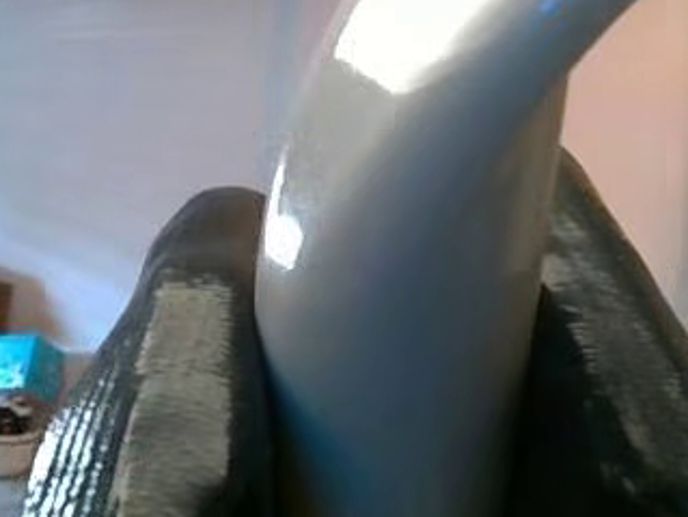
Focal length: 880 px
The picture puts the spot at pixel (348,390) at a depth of 0.065 m.
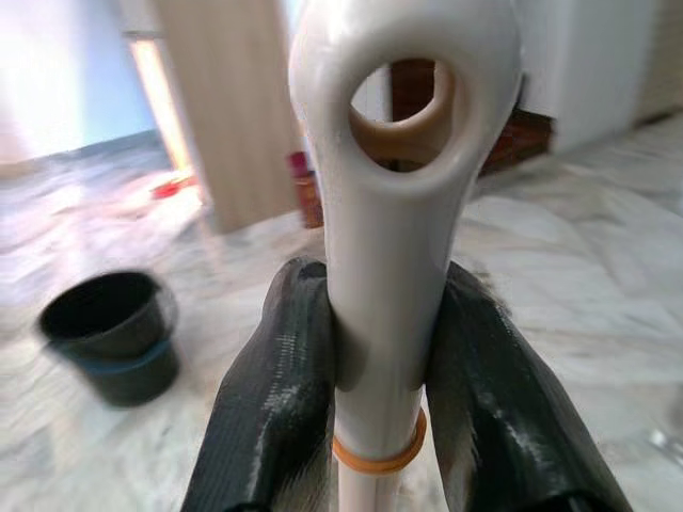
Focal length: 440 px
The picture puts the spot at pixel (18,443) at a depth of 1.068 m.
